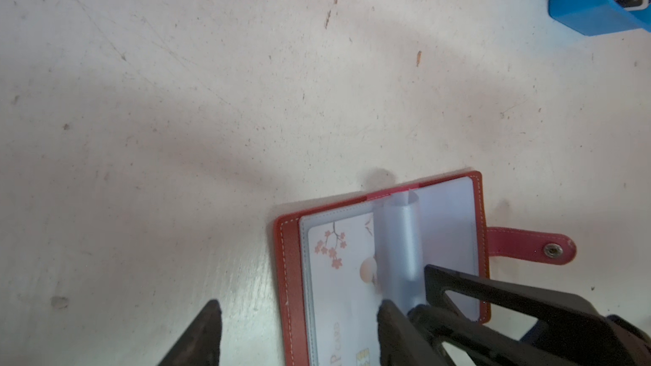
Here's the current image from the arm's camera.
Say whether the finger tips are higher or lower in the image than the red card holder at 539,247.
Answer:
lower
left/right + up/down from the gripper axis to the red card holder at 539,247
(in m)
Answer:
0.159 m to the right / 0.044 m down
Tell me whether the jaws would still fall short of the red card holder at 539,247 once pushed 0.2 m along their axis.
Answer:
nope
